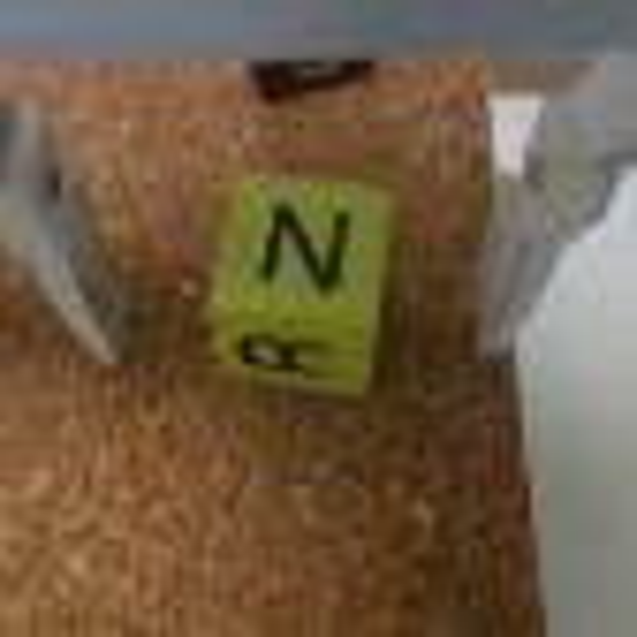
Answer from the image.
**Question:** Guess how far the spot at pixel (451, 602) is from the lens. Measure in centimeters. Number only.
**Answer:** 15.4

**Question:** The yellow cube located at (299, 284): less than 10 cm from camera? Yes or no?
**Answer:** no

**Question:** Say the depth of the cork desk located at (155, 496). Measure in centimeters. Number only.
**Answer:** 16.5

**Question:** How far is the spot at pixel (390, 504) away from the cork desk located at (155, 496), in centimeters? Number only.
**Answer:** 4.8

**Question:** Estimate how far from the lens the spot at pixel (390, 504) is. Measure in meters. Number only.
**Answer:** 0.163

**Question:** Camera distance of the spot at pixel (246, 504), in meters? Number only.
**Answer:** 0.163

